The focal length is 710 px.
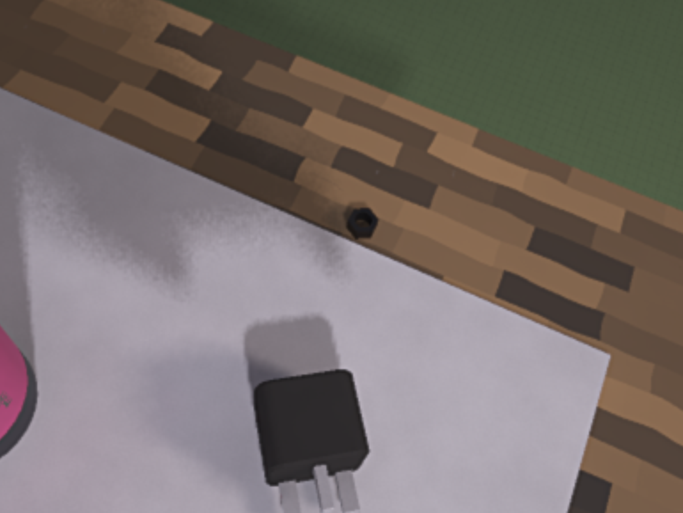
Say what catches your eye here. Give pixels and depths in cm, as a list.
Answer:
- plug (311, 437): 24.5 cm
- nut (359, 229): 32.5 cm

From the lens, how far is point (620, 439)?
11.72 inches

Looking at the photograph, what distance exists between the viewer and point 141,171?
332 millimetres

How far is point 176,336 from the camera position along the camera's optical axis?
0.294 m

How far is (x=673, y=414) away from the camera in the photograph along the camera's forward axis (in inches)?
12.06

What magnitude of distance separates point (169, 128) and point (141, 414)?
144mm

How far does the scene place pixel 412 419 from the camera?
0.289 meters

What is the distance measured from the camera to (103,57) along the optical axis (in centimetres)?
36.5

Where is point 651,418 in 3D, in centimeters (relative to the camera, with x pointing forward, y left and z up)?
(30.4, -13.5, -7.0)

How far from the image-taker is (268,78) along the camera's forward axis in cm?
37.1

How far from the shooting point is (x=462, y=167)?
14.10 inches

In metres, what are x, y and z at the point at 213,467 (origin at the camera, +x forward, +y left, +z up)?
(0.270, 0.050, -0.082)
